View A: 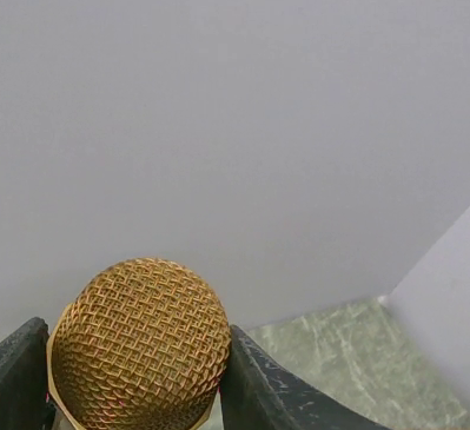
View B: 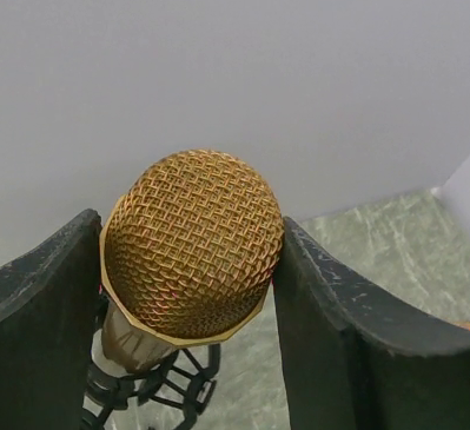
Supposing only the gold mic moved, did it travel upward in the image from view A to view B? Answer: yes
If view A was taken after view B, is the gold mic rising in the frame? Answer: no
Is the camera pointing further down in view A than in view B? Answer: no
